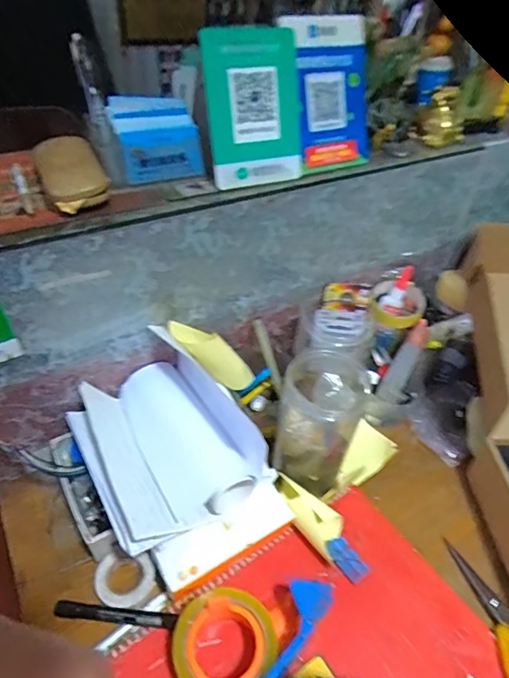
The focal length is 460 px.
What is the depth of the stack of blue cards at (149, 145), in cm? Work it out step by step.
Endpoints: (108, 98), (204, 174)
Physical span ≈ 15.1 cm
Apparent span = sqrt((204 - 108)^2 + (174 - 98)^2) = 122 px
Depth = focal length * physical span / apparent span = 460 * 15.1 / 122 = 56.9 cm
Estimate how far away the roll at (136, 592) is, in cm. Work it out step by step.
Endpoints: (92, 581), (156, 581)
Physical span ≈ 7.3 cm
Apparent span = 156 - 92 = 64 px
Depth = focal length * physical span / apparent span = 460 * 7.3 / 64 = 52.5 cm
